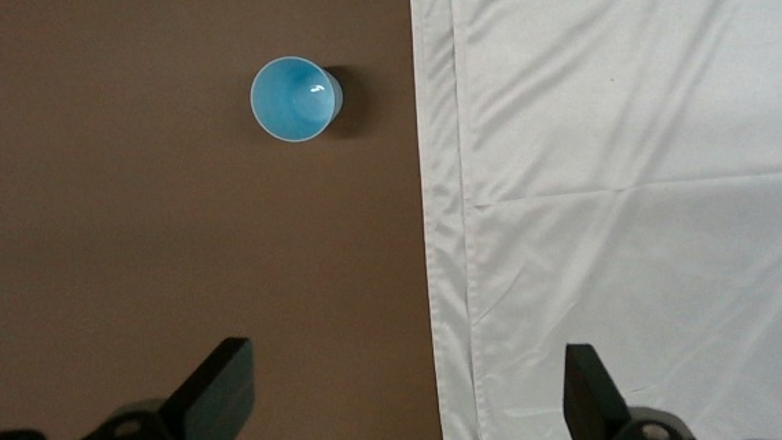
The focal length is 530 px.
1. How far is the fingertip position from the blue cup? Roughly is fine. Answer in a sentence.
The gap is 44 centimetres.
